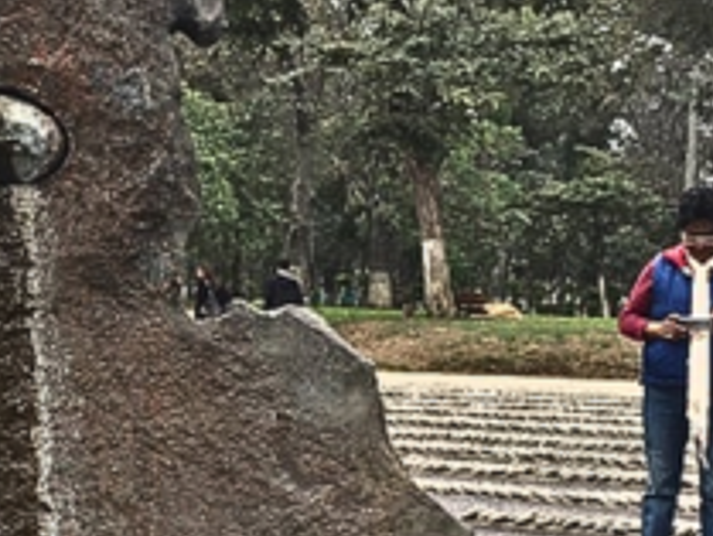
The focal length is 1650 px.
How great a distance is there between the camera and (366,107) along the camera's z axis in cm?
2094

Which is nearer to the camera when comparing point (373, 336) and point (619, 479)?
point (619, 479)

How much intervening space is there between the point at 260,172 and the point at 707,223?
22772 mm

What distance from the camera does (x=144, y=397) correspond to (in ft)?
11.1

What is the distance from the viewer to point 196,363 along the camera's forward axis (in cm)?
342

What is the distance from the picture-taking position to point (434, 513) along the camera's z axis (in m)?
3.43

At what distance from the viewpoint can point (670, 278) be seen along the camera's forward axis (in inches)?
241

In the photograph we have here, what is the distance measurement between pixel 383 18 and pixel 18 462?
57.2 feet

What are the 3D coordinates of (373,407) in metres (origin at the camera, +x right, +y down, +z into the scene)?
(0.03, 0.29, 3.47)

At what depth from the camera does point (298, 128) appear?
82.3 ft

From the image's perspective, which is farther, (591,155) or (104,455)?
(591,155)

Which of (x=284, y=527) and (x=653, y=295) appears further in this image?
(x=653, y=295)

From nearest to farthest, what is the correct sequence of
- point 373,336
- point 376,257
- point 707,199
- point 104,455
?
point 104,455
point 707,199
point 373,336
point 376,257

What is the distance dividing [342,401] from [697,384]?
279cm

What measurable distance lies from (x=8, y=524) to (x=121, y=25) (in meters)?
1.07

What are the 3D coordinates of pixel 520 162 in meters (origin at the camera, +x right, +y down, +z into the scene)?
(3.25, -2.10, 33.87)

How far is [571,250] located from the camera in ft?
105

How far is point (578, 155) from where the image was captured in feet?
109

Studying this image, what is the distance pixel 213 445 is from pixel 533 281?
31.8 meters

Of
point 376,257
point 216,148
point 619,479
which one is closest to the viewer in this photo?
point 619,479

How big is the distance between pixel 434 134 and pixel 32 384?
17.6 meters

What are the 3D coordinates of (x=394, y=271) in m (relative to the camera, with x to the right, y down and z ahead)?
(0.81, 0.09, 37.08)

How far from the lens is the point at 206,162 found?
989 inches
